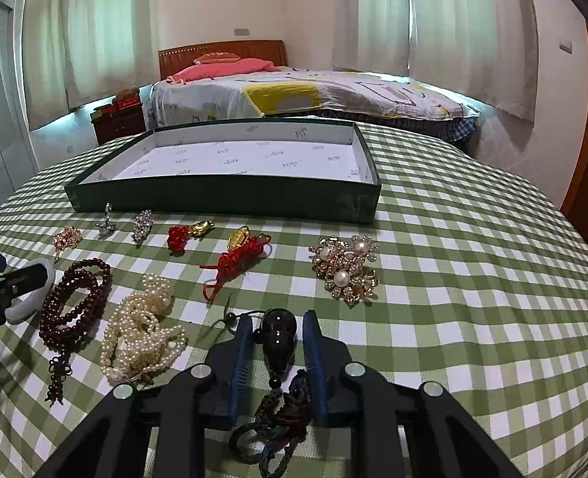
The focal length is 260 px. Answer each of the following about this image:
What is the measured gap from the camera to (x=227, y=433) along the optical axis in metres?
0.081

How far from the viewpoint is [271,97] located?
1.908ft

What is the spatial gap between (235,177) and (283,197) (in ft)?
0.126

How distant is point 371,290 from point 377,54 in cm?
199.4

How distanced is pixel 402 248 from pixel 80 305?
220mm

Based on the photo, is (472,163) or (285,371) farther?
(472,163)

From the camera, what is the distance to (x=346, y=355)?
81mm

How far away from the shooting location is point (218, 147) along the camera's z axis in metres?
0.348

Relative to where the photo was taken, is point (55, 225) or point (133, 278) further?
point (55, 225)

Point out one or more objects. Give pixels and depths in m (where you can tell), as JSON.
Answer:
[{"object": "pearl brooch", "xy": [346, 270], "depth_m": 0.146}, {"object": "dark gourd pendant", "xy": [280, 336], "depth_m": 0.111}, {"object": "pearl strand", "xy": [139, 327]}]

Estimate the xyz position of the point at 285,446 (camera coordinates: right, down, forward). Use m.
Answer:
(-0.002, 0.080, 0.077)

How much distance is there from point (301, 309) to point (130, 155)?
1.148ft

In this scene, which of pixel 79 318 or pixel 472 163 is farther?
pixel 472 163

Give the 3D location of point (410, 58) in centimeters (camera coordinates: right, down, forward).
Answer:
(81.8, -125.0, 133.5)

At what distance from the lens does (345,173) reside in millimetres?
271

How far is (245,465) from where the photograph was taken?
70 mm

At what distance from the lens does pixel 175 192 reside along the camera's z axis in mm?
199

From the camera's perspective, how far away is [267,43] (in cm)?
224.7
